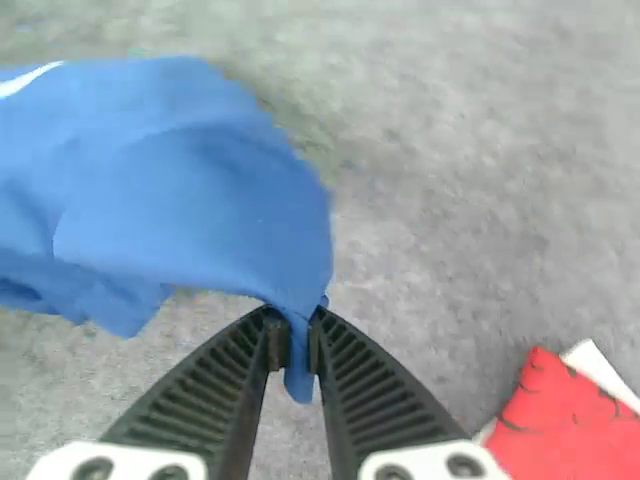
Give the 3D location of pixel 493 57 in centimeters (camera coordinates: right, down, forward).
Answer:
(9.6, -10.7, 26.4)

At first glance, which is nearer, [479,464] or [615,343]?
[479,464]

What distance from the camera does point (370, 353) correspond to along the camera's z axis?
11.0 cm

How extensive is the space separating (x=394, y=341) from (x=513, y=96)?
16.4 cm

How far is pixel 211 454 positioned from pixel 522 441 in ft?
0.804

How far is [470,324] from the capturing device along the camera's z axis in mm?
286

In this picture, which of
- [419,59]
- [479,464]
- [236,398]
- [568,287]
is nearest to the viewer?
[479,464]

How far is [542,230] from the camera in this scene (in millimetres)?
285

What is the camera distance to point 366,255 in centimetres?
27.0

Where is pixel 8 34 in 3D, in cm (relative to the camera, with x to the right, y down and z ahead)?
(-16.2, -10.4, 22.4)

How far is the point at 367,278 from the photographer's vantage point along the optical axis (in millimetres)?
273

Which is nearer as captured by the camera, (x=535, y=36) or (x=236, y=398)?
(x=236, y=398)

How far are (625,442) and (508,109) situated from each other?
218 millimetres

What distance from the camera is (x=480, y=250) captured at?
28.0 cm

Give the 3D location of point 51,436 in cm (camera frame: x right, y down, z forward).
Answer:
(-15.9, 11.2, 25.8)

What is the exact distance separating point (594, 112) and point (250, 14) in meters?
0.213

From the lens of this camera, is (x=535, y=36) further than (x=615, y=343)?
No

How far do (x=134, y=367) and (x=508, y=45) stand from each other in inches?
11.25

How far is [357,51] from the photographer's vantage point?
252 millimetres

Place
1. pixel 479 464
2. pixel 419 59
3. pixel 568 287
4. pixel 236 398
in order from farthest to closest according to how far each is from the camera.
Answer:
1. pixel 568 287
2. pixel 419 59
3. pixel 236 398
4. pixel 479 464

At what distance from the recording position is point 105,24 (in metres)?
0.231

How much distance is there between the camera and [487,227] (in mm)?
279

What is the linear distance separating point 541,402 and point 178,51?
28.5 cm
